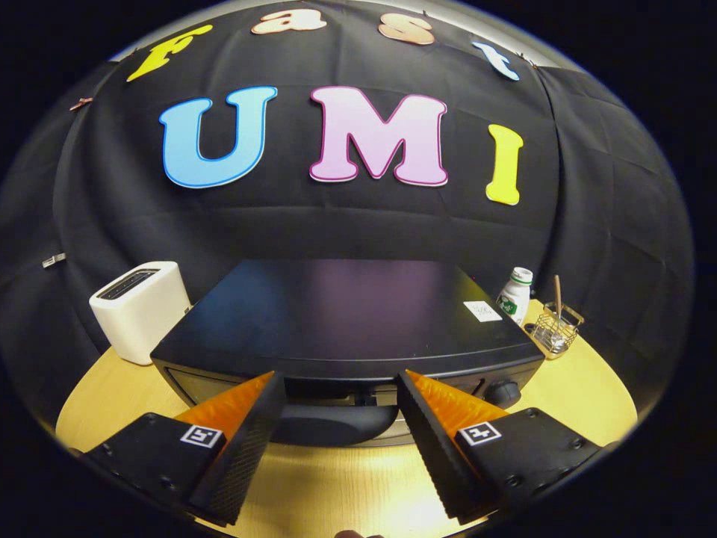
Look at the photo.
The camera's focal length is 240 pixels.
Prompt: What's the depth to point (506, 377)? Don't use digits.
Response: fifteen centimetres

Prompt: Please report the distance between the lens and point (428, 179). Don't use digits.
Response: fifty-nine centimetres

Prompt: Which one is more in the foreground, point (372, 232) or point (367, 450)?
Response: point (367, 450)

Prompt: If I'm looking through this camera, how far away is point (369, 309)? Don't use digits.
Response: twenty-one centimetres

